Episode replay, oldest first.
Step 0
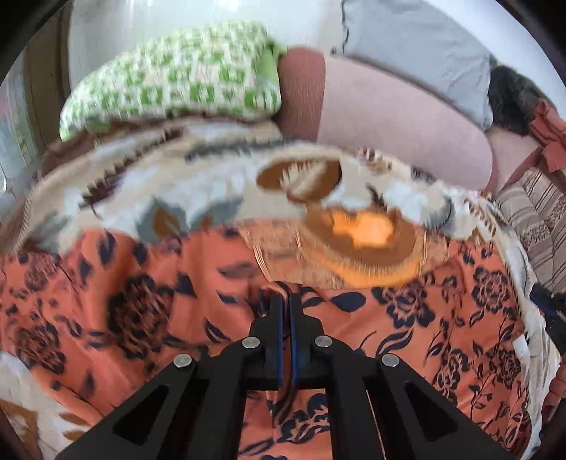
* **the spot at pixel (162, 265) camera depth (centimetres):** 16.5
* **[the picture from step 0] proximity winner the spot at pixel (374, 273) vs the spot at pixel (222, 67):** spot at pixel (374, 273)
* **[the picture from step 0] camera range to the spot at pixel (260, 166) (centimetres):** 29.7
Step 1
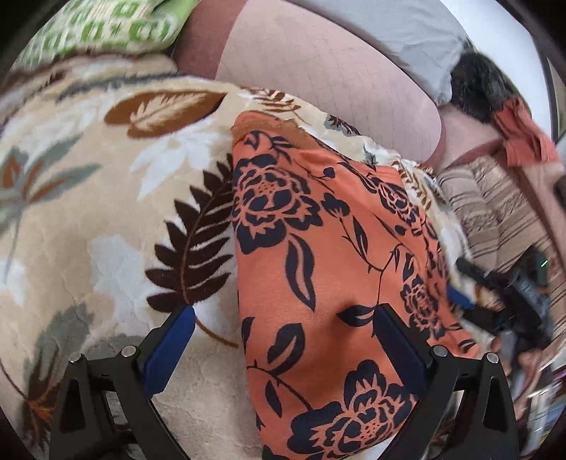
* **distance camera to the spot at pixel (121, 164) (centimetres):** 14.2
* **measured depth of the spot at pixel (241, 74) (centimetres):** 30.3
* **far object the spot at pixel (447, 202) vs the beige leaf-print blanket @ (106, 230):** spot at pixel (447, 202)
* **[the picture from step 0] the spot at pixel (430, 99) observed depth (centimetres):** 38.9
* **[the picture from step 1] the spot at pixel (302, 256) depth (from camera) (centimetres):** 11.2
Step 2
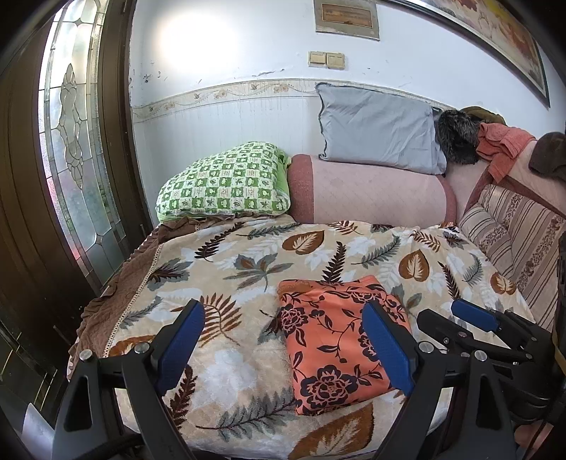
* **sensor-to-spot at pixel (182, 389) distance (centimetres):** 28.5
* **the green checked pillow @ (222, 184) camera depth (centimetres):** 73.5
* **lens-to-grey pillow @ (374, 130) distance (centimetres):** 79.2
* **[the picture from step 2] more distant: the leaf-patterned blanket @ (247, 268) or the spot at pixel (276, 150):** spot at pixel (276, 150)
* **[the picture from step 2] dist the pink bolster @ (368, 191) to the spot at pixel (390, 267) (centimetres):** 35.1
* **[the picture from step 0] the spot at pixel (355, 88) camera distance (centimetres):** 36.5
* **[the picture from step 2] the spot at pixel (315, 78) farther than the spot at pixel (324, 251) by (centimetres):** 14.7
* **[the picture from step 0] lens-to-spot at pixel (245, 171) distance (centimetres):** 28.2
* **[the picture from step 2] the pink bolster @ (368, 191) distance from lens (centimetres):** 79.7
